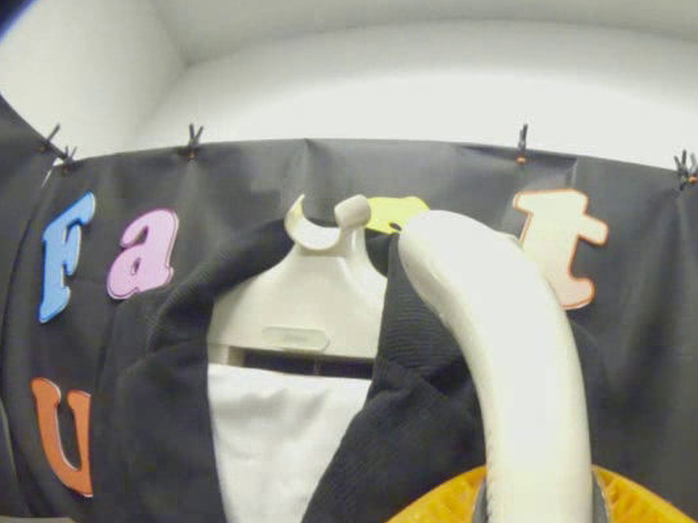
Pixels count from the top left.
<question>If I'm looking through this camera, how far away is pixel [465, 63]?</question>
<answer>approximately 43.4 inches</answer>
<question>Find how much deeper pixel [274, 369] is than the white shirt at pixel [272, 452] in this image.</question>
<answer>approximately 1.8 inches</answer>
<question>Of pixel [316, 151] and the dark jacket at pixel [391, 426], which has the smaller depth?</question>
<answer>the dark jacket at pixel [391, 426]</answer>
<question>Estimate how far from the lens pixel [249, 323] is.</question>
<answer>approximately 10.7 inches</answer>
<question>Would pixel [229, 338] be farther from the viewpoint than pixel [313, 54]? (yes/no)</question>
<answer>no</answer>
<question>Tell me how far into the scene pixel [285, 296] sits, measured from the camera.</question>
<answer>approximately 11.0 inches</answer>
